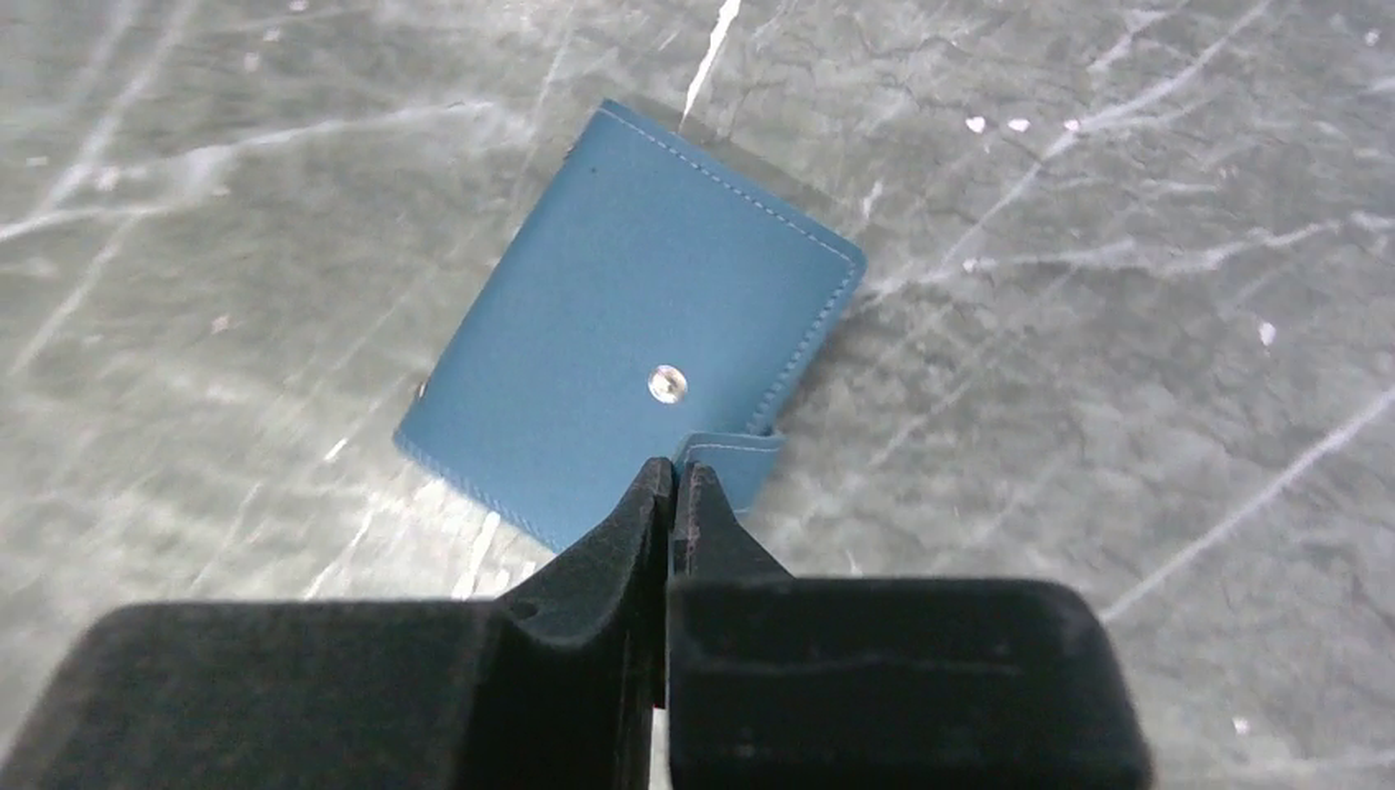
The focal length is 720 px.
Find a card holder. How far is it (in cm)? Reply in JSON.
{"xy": [625, 315], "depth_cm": 17.6}
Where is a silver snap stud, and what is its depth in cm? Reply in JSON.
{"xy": [667, 384], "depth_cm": 17.6}
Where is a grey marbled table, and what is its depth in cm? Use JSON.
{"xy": [1071, 247], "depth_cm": 18.4}
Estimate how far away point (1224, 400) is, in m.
0.187
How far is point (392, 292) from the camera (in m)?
0.194
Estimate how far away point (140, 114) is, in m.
0.191
